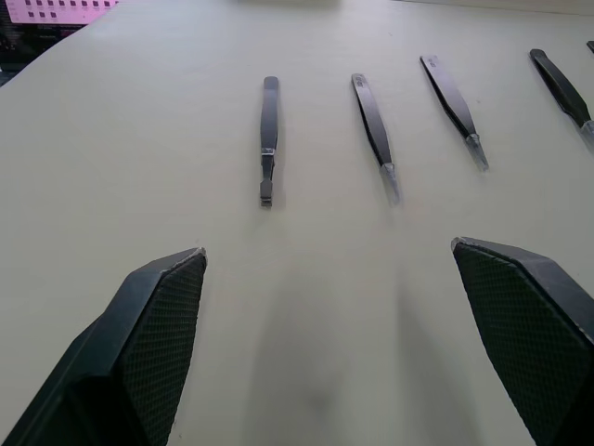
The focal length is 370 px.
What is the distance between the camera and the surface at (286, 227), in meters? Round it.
It's 0.15 m away.

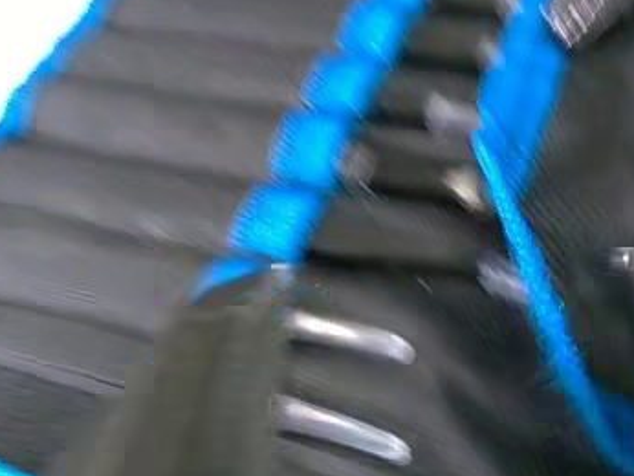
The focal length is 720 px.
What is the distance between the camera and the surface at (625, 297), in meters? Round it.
It's 0.08 m away.

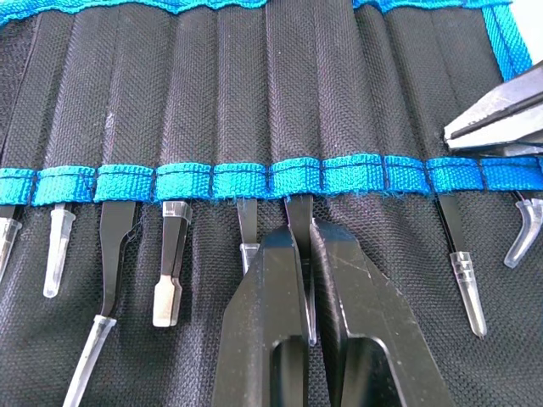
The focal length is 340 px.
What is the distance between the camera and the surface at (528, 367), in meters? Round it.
It's 0.09 m away.

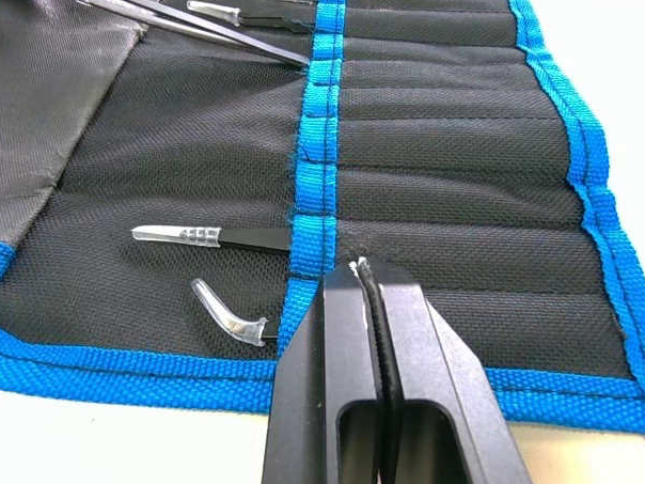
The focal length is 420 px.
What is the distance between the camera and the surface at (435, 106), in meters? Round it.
It's 0.13 m away.

